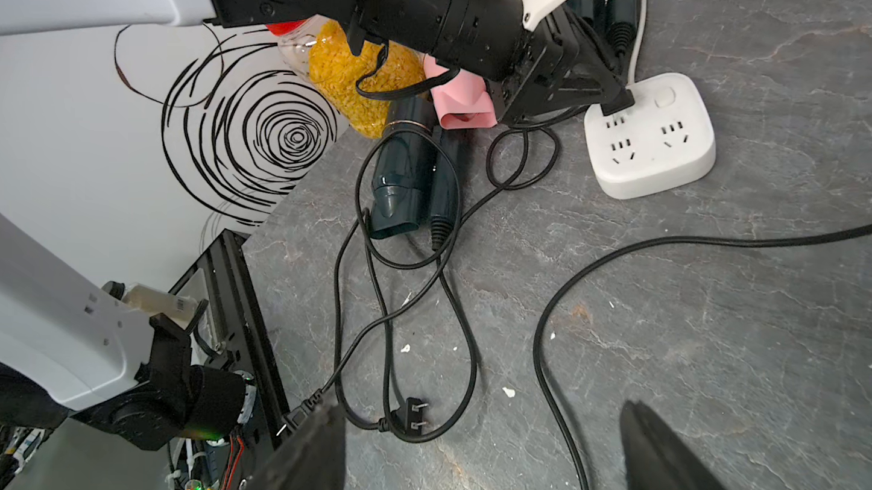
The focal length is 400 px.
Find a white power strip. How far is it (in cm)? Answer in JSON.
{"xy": [654, 143], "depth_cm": 33.6}
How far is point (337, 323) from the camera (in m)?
0.446
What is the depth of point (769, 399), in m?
0.247
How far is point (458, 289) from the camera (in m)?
0.396
